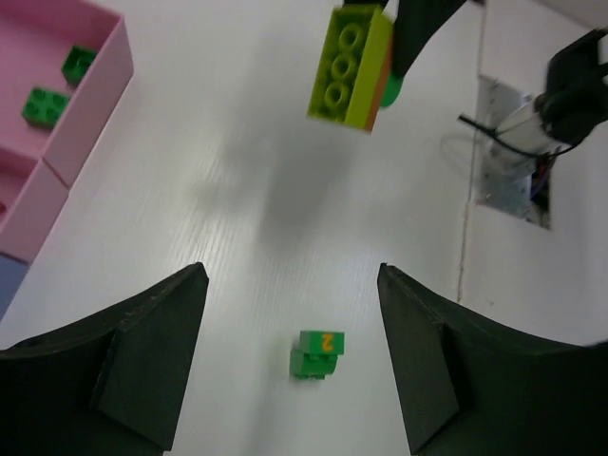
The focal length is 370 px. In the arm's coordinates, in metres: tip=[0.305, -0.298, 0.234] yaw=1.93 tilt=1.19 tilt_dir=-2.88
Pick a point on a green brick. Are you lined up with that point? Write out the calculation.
Green brick: at (359, 32)
Spot straight below the gripper: (243, 316)
Gap right in the image ≈ 0.040 m
Gap up in the image ≈ 0.138 m
Image right, in the arm's axes = (cos(yaw), sin(yaw)) = (cos(1.93), sin(1.93)) = (-0.352, 0.936)
Image up, in the arm's axes = (-sin(yaw), cos(yaw)) = (-0.936, -0.352)
Move = gap right × image right + gap up × image up = 0.040 × (-0.352, 0.936) + 0.138 × (-0.936, -0.352) = (-0.143, -0.011) m
Target = tip + move = (0.305, -0.298) + (-0.143, -0.011) = (0.162, -0.309) m
Length of the move = √((-0.143)² + (-0.011)²) = 0.143 m
Lined up (within 0.02 m)? 0.143 ≥ 0.02, so no
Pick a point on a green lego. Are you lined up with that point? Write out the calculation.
Green lego: at (45, 104)
Spot straight below the gripper: (243, 316)
Gap right in the image ≈ -0.190 m
Gap up in the image ≈ 0.182 m
Image right, in the arm's axes = (cos(yaw), sin(yaw)) = (cos(1.93), sin(1.93)) = (-0.352, 0.936)
Image up, in the arm's axes = (-sin(yaw), cos(yaw)) = (-0.936, -0.352)
Move = gap right × image right + gap up × image up = -0.190 × (-0.352, 0.936) + 0.182 × (-0.936, -0.352) = (-0.103, -0.242) m
Target = tip + move = (0.305, -0.298) + (-0.103, -0.242) = (0.202, -0.540) m
Length of the move = √((-0.103)² + (-0.242)²) = 0.263 m
Lined up (within 0.02 m)? 0.263 ≥ 0.02, so no
